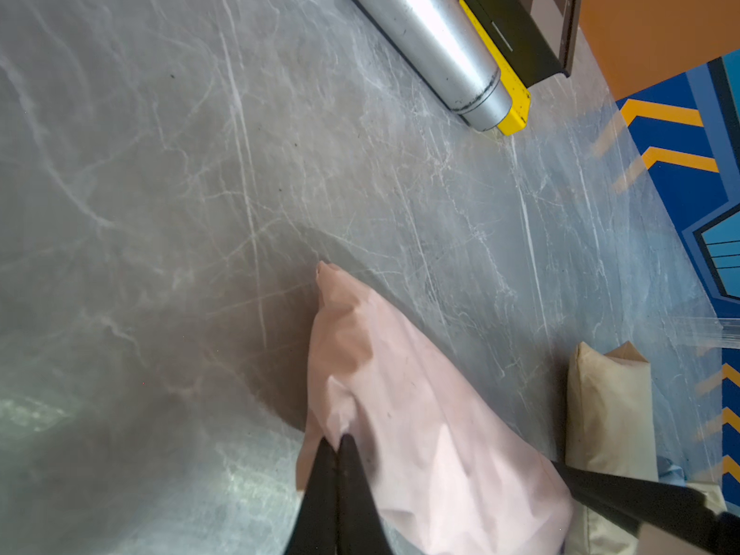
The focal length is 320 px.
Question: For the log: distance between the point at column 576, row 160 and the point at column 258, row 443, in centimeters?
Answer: 35.4

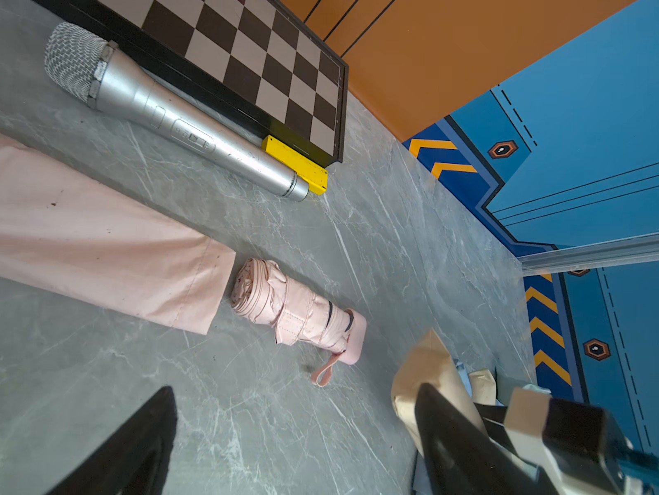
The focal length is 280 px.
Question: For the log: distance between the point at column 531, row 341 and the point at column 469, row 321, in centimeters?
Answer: 39.7

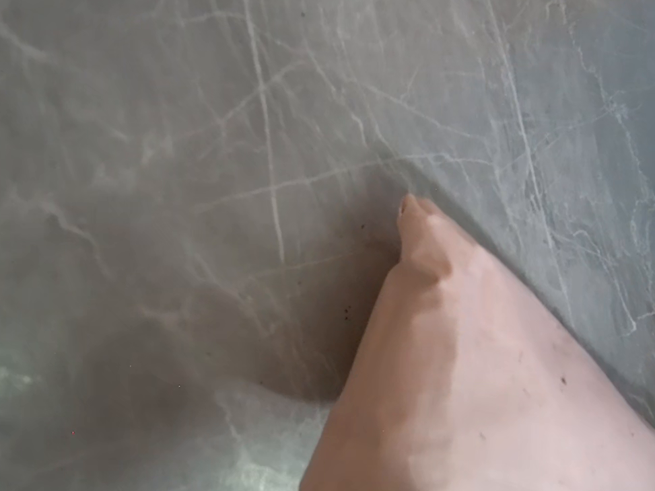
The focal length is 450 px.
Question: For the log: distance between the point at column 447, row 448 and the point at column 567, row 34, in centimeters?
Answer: 15.4

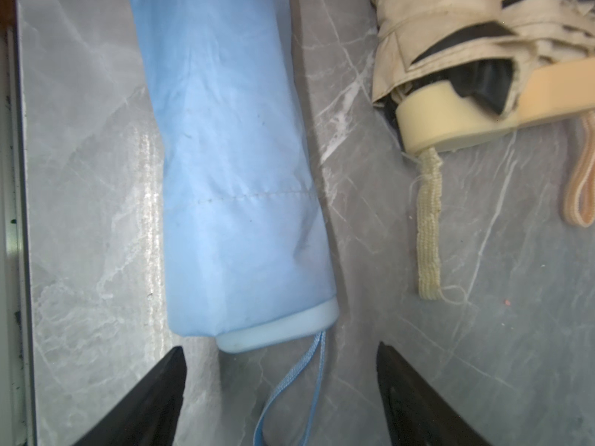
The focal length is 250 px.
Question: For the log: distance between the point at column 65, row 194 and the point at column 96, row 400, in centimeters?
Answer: 9.4

